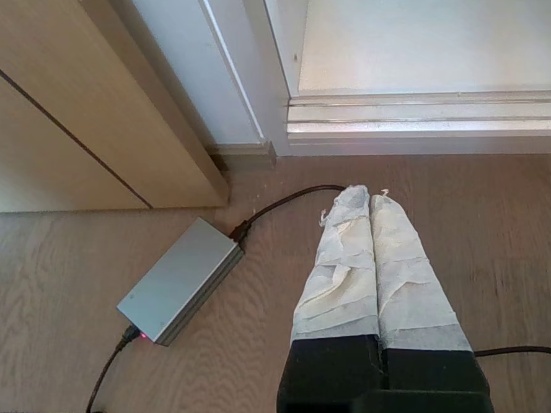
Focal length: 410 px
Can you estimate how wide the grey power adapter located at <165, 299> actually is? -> I'd estimate 11cm.
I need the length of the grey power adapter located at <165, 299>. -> Somewhere around 20cm.
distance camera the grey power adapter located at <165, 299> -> Estimated at 68cm.
